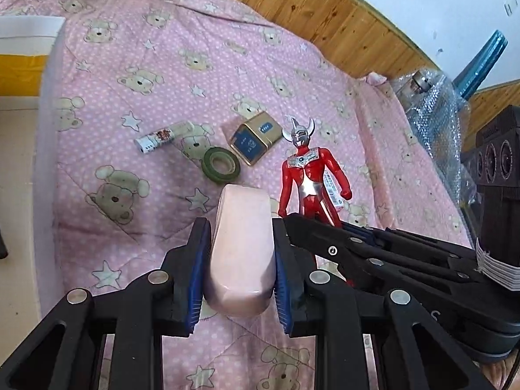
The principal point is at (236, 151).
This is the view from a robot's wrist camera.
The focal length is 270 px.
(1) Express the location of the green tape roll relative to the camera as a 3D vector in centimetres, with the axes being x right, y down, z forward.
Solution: (-2.3, 1.1, 33.4)
